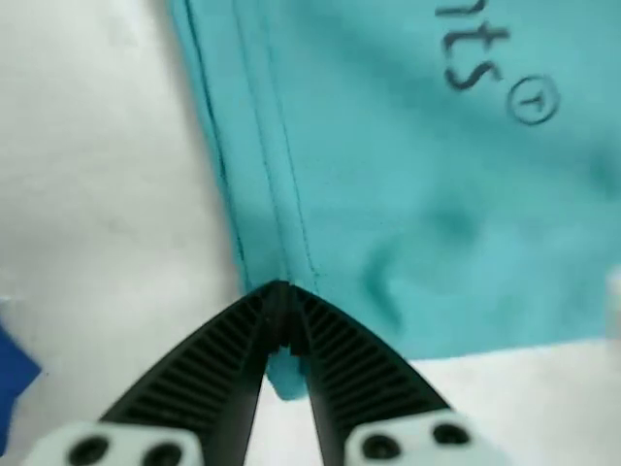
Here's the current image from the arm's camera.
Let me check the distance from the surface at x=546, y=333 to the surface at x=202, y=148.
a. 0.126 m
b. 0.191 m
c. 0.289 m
a
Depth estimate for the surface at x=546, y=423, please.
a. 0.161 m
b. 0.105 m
a
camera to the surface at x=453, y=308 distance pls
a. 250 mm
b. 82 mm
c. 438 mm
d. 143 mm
d
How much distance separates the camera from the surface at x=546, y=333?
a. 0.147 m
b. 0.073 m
a
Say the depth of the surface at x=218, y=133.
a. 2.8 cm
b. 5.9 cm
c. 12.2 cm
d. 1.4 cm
c
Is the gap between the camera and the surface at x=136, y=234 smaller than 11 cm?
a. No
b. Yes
a
